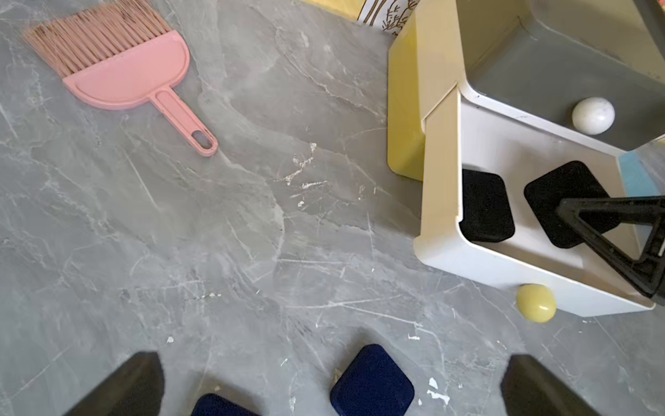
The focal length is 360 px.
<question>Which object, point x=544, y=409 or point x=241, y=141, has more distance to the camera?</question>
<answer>point x=241, y=141</answer>
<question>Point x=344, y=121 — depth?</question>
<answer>about 43.8 cm</answer>
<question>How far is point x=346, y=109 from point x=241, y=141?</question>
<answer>about 14.3 cm</answer>
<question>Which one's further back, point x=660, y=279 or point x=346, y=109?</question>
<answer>point x=346, y=109</answer>
